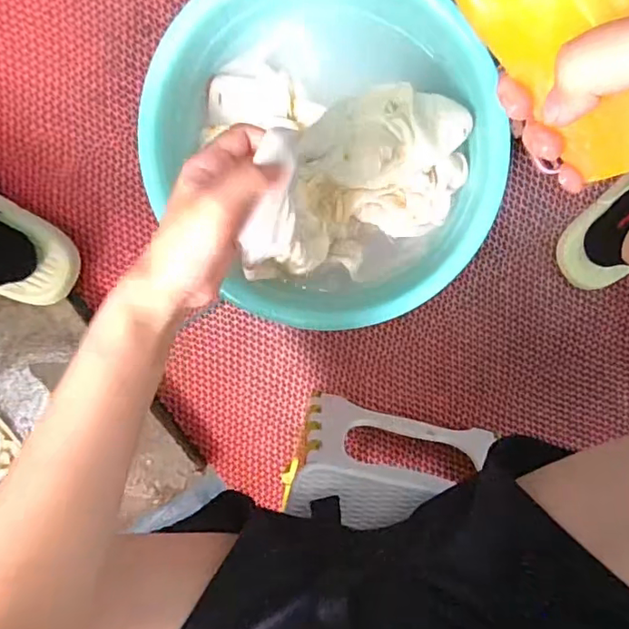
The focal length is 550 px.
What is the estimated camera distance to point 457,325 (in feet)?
2.144

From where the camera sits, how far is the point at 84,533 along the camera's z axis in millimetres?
315

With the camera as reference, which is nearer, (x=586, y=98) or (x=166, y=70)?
(x=586, y=98)

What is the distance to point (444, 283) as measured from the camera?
0.511 m

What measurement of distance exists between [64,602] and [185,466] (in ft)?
1.209

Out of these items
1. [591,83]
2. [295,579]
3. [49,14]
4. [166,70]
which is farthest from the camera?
[49,14]

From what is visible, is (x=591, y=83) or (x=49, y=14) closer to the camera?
(x=591, y=83)

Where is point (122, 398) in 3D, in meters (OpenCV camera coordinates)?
(-0.107, 0.049, 0.332)

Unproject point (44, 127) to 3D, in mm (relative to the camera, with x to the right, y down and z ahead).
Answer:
(-295, -209, 667)

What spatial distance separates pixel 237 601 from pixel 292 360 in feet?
1.100

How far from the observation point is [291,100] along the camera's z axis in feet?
1.794

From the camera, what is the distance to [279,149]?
1.153ft

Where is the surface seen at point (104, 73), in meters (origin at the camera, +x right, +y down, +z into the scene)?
(-0.226, -0.267, 0.652)

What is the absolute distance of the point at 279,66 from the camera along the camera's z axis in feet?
1.785

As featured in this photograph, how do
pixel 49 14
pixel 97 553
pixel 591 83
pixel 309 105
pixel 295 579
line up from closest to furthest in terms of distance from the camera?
pixel 591 83 < pixel 97 553 < pixel 295 579 < pixel 309 105 < pixel 49 14

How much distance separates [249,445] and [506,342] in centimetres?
34.4

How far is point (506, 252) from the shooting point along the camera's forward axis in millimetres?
632

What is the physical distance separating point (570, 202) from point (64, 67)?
0.590m

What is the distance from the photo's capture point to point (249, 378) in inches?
27.13

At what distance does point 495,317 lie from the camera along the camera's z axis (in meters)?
0.644

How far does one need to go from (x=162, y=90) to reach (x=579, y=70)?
41.4cm

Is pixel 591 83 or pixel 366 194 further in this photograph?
pixel 366 194

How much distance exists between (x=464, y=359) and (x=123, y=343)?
0.441 m
